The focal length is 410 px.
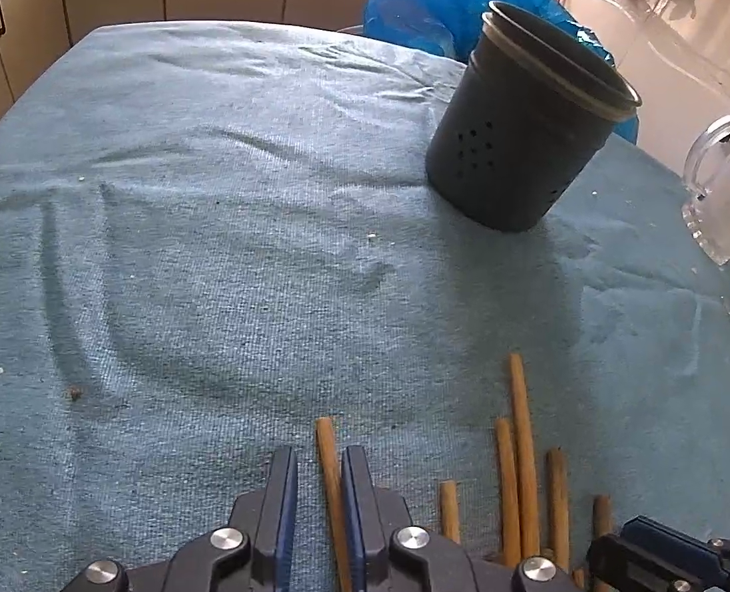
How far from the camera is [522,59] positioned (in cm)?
13.7

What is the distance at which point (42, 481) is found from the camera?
0.299 ft

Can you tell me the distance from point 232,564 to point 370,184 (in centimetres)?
17.5

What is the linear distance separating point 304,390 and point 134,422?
0.192 feet

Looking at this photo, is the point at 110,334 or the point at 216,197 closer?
the point at 110,334

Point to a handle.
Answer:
[696,155]

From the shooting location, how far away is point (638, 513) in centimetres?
14.4

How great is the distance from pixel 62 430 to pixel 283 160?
0.507ft

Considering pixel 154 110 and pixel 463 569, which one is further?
pixel 154 110

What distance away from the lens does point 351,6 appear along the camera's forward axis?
3.290 feet

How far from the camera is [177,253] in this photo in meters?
0.150

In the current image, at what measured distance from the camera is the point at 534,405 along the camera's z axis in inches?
6.21

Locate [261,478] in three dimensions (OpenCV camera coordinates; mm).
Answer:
(-32, 57, 115)

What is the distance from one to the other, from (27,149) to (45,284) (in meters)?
0.106

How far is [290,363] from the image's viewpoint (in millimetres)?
139

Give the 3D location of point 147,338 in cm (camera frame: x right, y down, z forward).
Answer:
(-7.6, 1.3, 12.8)

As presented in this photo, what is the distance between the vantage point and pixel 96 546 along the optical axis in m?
0.087

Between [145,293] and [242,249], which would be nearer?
[145,293]
